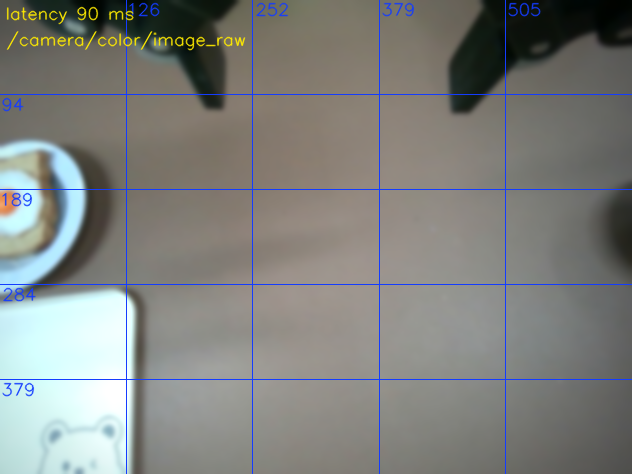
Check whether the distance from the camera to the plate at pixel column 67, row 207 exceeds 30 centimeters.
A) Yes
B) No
A)
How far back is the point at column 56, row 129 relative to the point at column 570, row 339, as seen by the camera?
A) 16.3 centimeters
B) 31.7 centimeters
A)
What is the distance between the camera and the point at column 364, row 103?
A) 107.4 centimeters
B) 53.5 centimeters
B)
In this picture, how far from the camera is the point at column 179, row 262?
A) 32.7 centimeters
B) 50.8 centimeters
B)
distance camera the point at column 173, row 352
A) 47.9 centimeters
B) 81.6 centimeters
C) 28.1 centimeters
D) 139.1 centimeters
A)
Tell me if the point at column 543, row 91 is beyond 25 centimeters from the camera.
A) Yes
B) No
A)
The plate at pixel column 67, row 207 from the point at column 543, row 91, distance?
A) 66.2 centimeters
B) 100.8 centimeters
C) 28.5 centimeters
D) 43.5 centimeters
A)
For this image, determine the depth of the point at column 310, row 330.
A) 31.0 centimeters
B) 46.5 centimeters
B)
